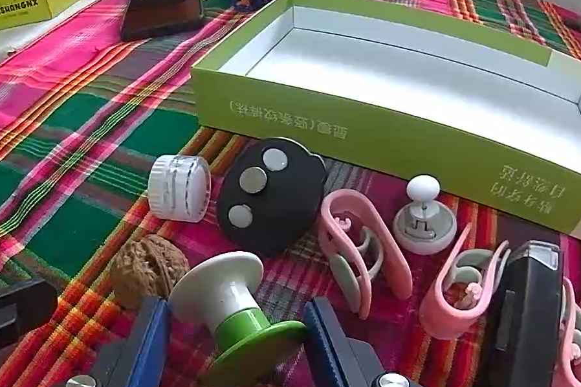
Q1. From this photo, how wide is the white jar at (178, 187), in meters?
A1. About 0.025 m

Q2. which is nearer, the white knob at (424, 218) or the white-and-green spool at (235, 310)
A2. The white-and-green spool

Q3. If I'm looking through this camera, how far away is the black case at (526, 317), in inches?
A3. About 3.9 in

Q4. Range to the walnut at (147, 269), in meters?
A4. About 0.129 m

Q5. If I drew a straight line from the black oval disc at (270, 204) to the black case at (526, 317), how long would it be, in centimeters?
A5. About 10.3 cm

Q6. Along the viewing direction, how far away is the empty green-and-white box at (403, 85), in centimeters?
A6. About 22.6 cm

